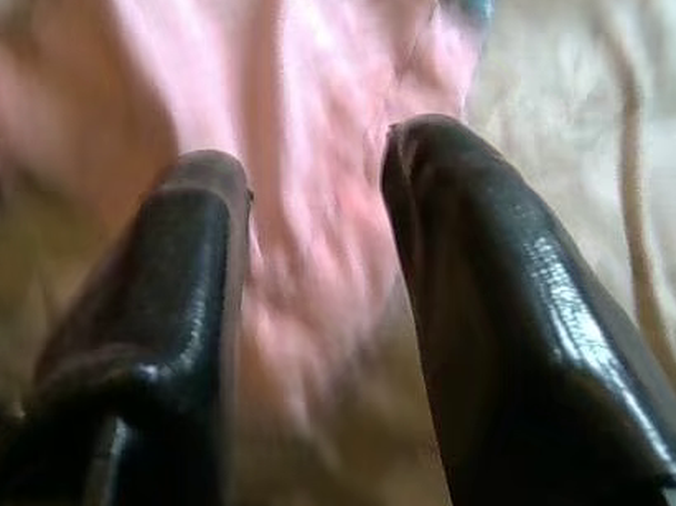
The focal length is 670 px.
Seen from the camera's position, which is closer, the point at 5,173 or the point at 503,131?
the point at 5,173

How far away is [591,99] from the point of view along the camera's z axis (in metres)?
0.429

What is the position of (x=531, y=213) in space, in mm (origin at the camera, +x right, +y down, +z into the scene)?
(21, -4, 73)

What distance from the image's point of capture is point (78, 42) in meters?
0.354

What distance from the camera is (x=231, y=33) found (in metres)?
0.378

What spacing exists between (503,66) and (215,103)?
0.199 m

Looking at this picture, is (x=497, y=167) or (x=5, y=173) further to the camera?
(x=5, y=173)

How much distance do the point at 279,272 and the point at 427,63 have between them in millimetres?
177

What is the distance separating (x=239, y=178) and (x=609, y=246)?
0.319m

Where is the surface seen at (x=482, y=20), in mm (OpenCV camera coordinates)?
(96, -156, 448)

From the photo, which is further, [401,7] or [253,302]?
[401,7]

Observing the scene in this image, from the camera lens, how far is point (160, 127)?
0.337 m

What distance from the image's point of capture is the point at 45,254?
0.363m

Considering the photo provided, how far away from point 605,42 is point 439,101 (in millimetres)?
145

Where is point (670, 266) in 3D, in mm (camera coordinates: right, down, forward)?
(179, 7, 362)

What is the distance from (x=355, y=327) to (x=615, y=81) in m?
0.255

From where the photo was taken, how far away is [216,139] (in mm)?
343

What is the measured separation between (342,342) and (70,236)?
0.540 ft

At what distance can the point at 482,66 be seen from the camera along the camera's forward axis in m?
0.436

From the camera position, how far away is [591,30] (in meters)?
0.466

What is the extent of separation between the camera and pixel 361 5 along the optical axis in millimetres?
423

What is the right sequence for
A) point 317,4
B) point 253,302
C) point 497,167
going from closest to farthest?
1. point 497,167
2. point 253,302
3. point 317,4

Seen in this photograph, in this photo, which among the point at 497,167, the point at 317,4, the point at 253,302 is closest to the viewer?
the point at 497,167
